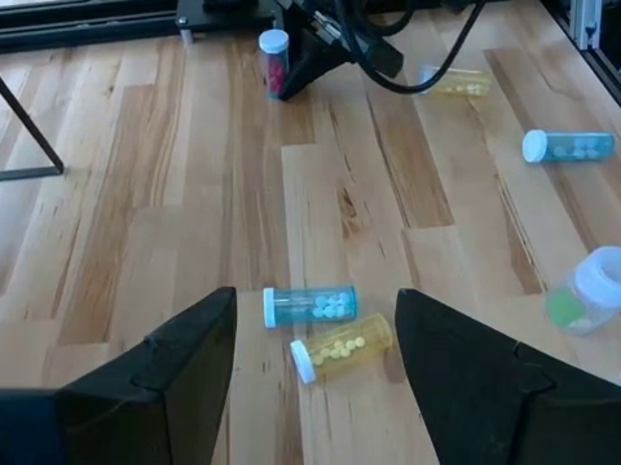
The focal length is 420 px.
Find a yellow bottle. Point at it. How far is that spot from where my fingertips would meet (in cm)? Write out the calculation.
Where the fingertips would meet: pixel (325, 309), depth ≈ 11.0 cm
Yellow bottle: pixel (337, 349), depth ≈ 27.4 cm
Ahead = object depth − fingertip depth = 27.4 − 11.0 = 16.4 cm
Right of the fingertips ≈ 2.3 cm
Down from the fingertips ≈ 5.5 cm
Distance = √(ahead² + right² + down²) = √(16.4² + 2.3² + 5.5²) = 17.4 cm
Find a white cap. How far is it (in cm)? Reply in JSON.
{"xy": [612, 275], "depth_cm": 22.9}
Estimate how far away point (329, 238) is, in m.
0.326
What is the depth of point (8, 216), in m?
0.363
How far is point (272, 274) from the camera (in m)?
0.312
